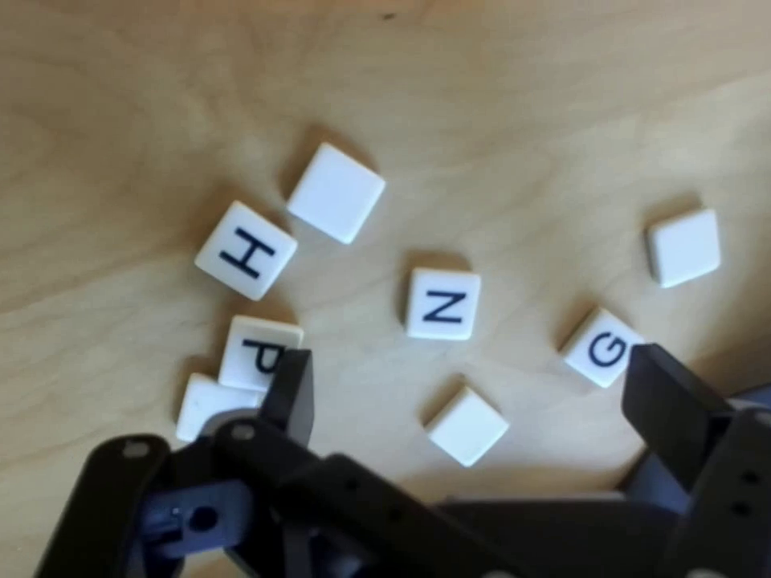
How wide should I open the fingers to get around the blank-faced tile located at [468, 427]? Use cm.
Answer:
About 1.9 cm
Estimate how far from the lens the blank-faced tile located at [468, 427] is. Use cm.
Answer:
About 17.3 cm
